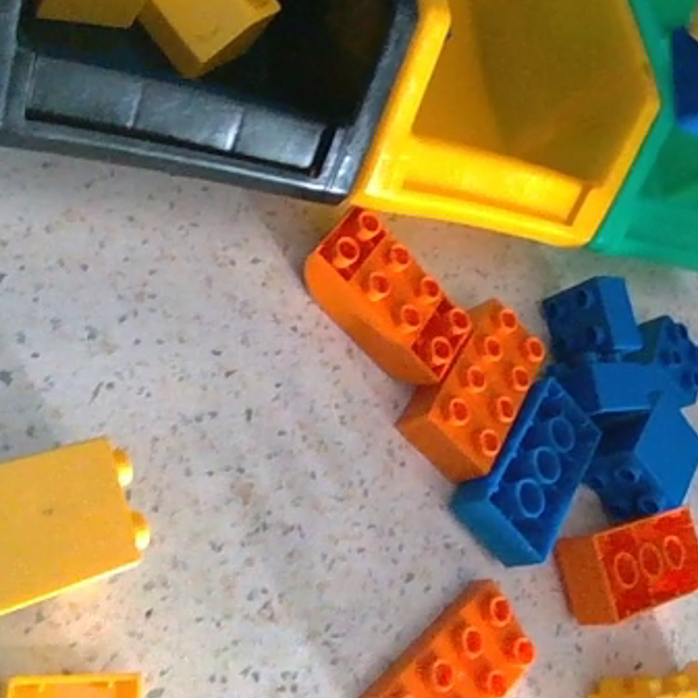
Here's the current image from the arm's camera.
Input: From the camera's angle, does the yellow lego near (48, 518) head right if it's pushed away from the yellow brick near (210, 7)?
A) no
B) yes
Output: A)
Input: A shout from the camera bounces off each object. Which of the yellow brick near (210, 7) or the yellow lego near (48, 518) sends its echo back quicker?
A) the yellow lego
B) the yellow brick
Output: A)
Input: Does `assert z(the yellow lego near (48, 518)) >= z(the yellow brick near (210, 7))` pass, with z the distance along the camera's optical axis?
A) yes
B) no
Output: B)
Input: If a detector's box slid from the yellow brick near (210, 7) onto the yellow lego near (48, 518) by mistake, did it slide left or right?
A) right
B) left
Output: B)
